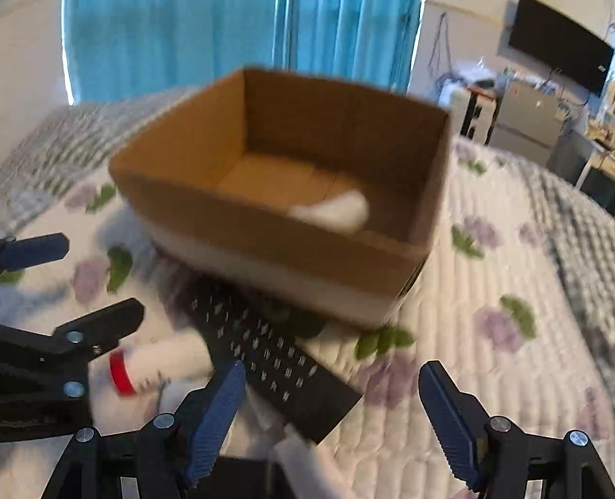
The range from the camera to the spot at column 327, row 396 is 15cm.
The z-distance from the camera to the spot at column 456, row 325 is 20cm.
Seen from the camera, of the spot at column 434, row 375 and the spot at column 289, row 355 the further one is the spot at column 289, row 355.
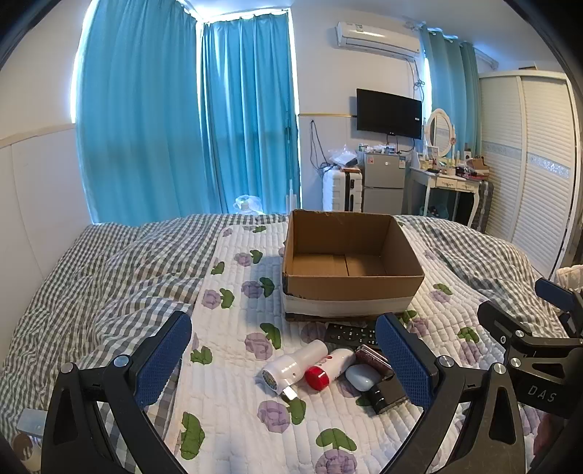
The range from the camera to the spot at column 171, row 90 is 121cm.
The z-distance from the camera to the spot at column 195, row 191 is 186cm.
Seen from the camera, of the spot at column 205, row 174 and the spot at column 317, row 323 the further one is the spot at column 205, row 174.
